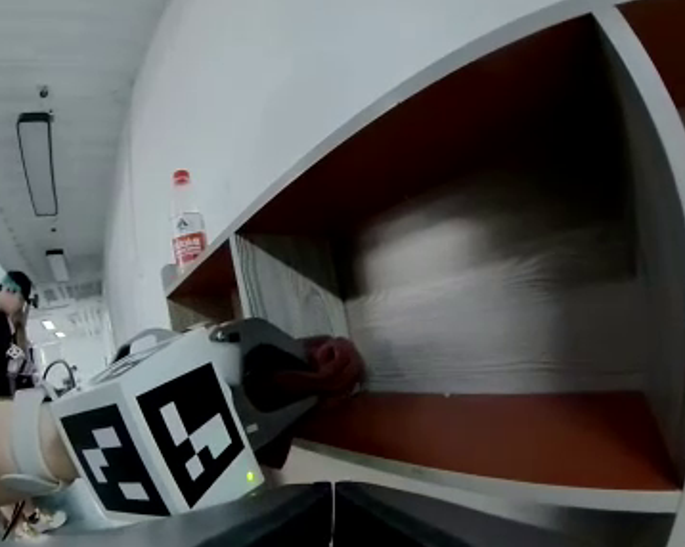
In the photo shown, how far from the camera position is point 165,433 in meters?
0.089

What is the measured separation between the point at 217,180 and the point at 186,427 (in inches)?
23.95

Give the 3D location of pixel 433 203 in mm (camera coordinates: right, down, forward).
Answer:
(89, -71, 287)

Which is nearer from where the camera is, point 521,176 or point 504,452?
point 504,452

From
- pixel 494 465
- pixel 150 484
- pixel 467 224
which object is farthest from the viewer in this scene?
pixel 467 224

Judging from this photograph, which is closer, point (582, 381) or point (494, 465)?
point (494, 465)

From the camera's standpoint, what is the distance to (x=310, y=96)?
39.8 cm

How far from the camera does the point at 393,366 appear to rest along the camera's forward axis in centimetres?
31.9

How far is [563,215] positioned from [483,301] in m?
0.100

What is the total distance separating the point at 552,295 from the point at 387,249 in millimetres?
170

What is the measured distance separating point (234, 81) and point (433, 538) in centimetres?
72.7

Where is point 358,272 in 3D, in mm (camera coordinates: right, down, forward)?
(20, -2, 353)

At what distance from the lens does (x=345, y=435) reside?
0.214 meters

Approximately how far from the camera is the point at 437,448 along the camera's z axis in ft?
0.532

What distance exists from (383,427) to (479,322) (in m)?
0.131

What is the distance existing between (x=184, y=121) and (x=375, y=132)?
32.28 inches

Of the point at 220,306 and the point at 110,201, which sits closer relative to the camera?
the point at 220,306

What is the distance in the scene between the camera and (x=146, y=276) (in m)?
1.177

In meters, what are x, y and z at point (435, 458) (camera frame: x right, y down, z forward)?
(0.060, 0.111, 0.150)

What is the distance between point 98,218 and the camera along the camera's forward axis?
2.608 m

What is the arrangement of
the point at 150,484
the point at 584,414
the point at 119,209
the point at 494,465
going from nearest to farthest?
the point at 150,484 < the point at 494,465 < the point at 584,414 < the point at 119,209

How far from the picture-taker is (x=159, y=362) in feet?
0.333

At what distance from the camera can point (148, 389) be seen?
91 millimetres
